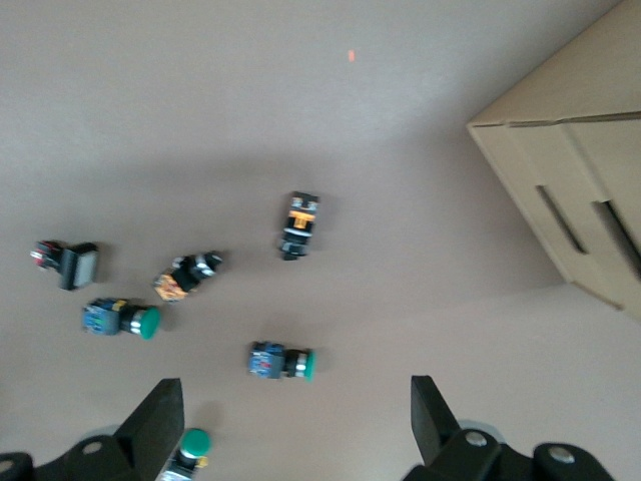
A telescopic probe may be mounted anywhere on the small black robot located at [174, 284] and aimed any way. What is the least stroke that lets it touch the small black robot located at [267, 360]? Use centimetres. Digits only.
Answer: 10.0
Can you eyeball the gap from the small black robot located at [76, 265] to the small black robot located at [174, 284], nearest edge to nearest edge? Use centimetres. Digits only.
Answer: 7.2
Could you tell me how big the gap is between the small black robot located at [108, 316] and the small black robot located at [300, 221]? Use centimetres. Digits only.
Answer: 16.5
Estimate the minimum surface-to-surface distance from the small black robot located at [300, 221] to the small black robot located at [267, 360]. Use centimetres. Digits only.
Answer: 11.5
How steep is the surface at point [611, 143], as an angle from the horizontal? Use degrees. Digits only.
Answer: 90
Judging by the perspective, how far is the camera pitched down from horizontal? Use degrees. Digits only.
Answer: 75
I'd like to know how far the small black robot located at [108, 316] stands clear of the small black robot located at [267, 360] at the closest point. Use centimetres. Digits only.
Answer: 11.2
